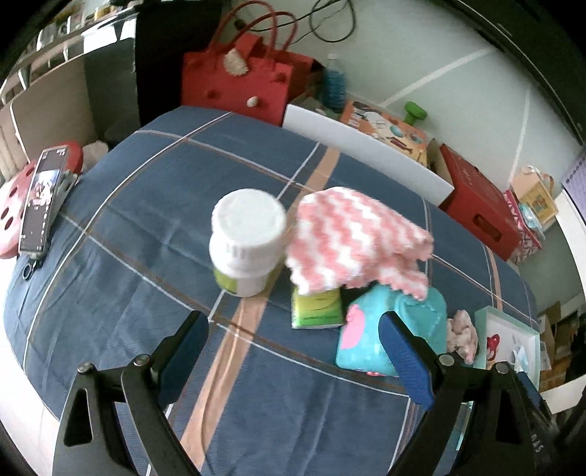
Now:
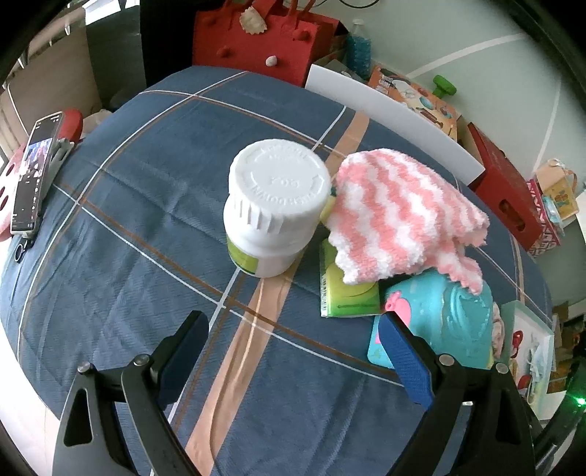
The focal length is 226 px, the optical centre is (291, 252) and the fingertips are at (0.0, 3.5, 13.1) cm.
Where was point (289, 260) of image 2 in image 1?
[261, 281]
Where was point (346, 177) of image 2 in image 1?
[299, 215]
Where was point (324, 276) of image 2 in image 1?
[293, 294]
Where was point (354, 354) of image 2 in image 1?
[323, 359]
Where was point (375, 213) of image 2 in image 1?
[322, 240]
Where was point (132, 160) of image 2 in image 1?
[131, 198]
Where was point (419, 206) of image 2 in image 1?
[358, 232]
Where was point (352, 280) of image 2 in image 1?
[305, 292]
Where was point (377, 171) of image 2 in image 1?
[324, 207]
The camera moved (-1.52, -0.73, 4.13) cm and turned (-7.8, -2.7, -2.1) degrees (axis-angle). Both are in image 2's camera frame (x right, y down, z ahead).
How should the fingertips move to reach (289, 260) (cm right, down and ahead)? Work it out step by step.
Same point in image 1: (261, 281)
Lens distortion: small
Corrected for the turn = (261, 281) rotated by (7.8, 2.7, 2.1) degrees = (272, 249)
Disparity in x = 272 - 289 = -17 px
Pixels from centre = 272 - 291 = -19 px
Depth = (focal length * move right - pixels from centre * move ahead) / disparity = (226 * (-1.52) - (-19) * 4.13) / (-17) = (-343.52 - (-78.47)) / (-17) = -265.05 / (-17) = 15.6 cm
Right of the camera = (x - centre x) * depth / focal length = (289 - 291) * 15.6 / 226 = -0.1 cm
Down from the camera = (y - centre y) * depth / focal length = (260 - 252) * 15.6 / 226 = 0.6 cm
From the fingertips = (right, down, depth) - fingertips = (-0.1, 0.6, 15.6) - (0.0, 3.5, 13.1) = (-0.1, -2.9, 2.5) cm
Would the fingertips close on that exact spot? no
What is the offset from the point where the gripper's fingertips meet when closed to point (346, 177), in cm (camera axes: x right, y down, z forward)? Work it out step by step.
Same point in image 1: (299, 215)
Lens distortion: too large to triangulate
Depth by eye ≈ 11.7 cm
Right of the camera ≈ 3.0 cm
Down from the camera ≈ -4.1 cm
From the fingertips = (right, down, depth) - fingertips = (3.0, -4.1, 11.7) - (0.0, 3.5, 13.1) = (3.0, -7.6, -1.4) cm
Would the fingertips close on that exact spot? no
